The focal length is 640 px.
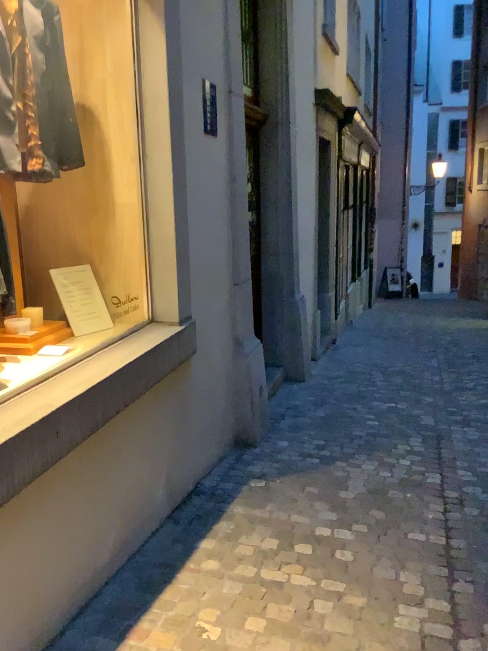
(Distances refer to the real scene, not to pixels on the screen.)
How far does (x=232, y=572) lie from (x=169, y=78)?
7.59 feet

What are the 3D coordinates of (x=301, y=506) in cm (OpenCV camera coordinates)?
(30, 94, 332)

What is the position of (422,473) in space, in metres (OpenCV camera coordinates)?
(1.08, 0.89, 3.89)

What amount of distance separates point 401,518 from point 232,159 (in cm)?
222

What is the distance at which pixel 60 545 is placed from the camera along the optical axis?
212cm

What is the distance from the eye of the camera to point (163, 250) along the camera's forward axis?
308 centimetres

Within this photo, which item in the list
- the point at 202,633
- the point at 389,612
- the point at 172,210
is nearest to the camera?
the point at 202,633

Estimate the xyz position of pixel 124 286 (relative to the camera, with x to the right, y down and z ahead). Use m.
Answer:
(-0.61, -0.20, 3.21)

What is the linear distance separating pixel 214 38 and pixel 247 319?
72.5 inches

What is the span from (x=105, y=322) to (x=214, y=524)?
110 centimetres

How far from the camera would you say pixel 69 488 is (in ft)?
7.05

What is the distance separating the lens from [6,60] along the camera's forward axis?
251cm

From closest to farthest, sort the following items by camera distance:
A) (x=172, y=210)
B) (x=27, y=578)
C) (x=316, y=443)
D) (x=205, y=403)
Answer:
(x=27, y=578) → (x=172, y=210) → (x=205, y=403) → (x=316, y=443)

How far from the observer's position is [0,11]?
2481 mm

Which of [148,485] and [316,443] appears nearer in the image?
[148,485]

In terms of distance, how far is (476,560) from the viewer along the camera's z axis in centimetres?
283

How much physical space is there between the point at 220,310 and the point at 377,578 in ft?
5.89

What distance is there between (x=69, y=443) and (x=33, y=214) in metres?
1.32

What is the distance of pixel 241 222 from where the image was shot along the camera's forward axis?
13.7ft

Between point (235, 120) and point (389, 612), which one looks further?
point (235, 120)

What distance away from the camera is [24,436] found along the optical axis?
1.83 metres

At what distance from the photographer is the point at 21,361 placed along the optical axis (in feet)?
8.13

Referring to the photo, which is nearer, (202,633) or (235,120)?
(202,633)
